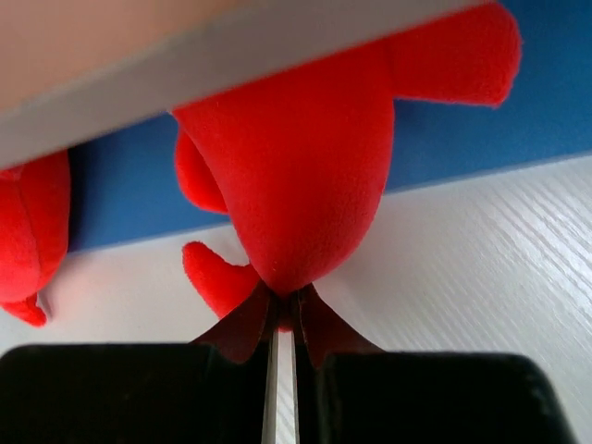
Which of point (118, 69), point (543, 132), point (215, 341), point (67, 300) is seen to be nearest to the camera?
point (118, 69)

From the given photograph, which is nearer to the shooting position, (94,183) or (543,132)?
(543,132)

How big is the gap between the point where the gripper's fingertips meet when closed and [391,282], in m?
0.050

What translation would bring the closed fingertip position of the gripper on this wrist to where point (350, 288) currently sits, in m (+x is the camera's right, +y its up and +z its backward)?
(0.029, -0.010, -0.023)

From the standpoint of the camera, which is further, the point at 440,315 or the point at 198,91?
the point at 440,315

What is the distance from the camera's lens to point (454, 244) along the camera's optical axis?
0.156 m

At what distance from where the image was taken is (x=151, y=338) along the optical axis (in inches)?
8.40

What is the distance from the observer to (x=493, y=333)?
0.149 meters

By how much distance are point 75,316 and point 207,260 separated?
14.9cm

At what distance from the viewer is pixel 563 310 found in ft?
0.461

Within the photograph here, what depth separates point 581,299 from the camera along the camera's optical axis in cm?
13.9

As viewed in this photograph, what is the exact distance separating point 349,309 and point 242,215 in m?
0.090

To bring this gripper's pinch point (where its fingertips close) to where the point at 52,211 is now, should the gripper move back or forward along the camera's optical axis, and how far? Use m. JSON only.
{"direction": "forward", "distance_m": 0.038}

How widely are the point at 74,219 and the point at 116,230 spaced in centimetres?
3.2

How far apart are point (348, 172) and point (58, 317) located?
0.239 m

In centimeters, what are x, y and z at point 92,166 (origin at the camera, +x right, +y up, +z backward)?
(-12.3, 3.6, -21.8)

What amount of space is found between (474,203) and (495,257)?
24mm

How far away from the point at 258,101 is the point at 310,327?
56 millimetres

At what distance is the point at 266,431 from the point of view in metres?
0.069

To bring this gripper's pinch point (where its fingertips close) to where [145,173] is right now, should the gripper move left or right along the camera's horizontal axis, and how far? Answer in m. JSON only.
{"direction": "left", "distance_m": 0.082}

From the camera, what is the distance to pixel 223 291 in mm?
141

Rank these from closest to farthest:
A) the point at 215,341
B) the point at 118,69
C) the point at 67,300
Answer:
the point at 118,69, the point at 215,341, the point at 67,300

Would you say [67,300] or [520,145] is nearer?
[520,145]

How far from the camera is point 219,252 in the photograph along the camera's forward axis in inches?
7.82

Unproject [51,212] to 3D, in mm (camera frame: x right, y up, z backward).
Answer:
(-127, 7, -186)

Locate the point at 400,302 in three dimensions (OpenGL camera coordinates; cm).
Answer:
(4.7, -3.5, -16.3)

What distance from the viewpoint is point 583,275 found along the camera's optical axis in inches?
5.46
